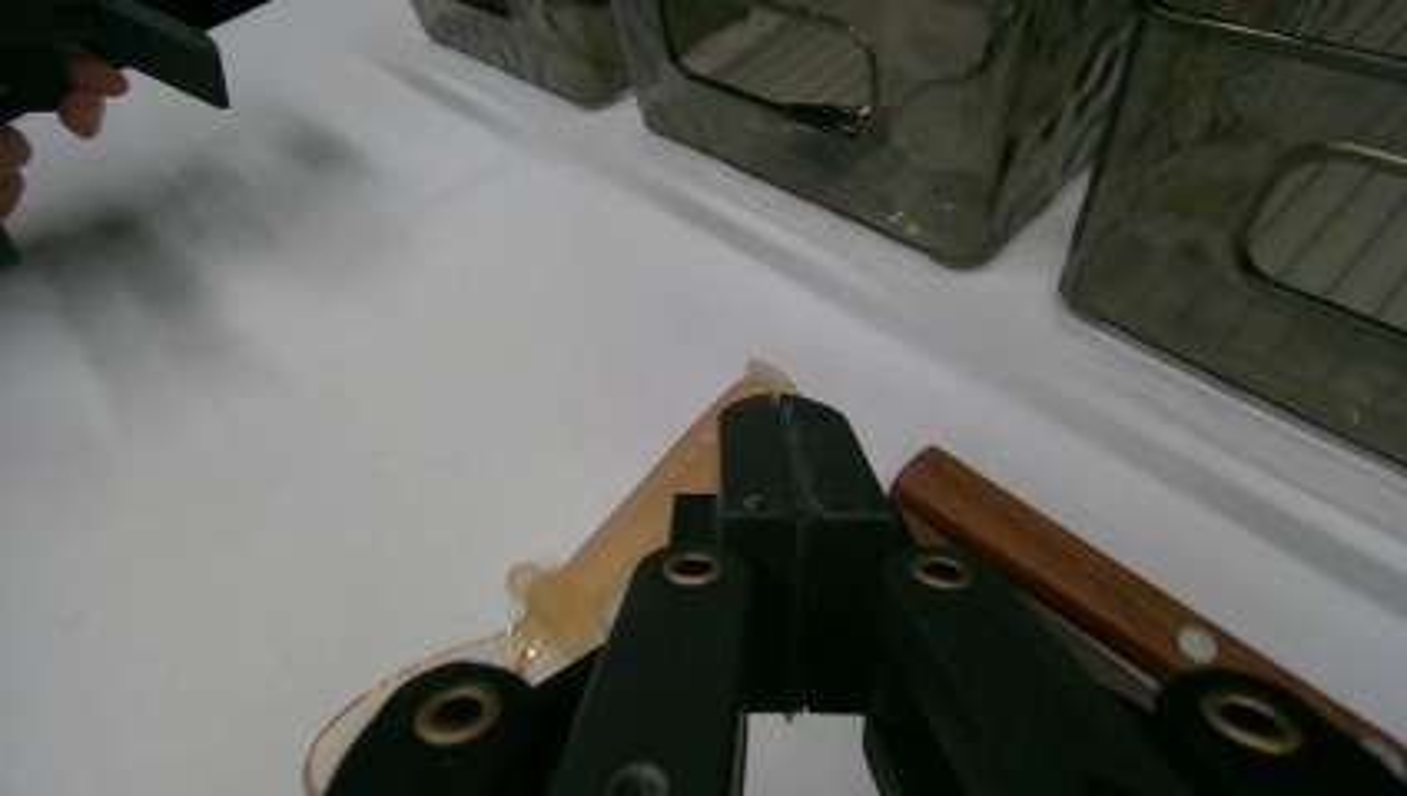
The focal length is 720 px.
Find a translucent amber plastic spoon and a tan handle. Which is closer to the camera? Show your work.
Translucent amber plastic spoon: at (559, 631), depth ≈ 15.5 cm
Tan handle: at (1100, 598), depth ≈ 13.2 cm
Comparison: 13.2 < 15.5
Closer to the camera: tan handle
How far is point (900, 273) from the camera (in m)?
0.204
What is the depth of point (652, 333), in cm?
21.0
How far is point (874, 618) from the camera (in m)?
0.071
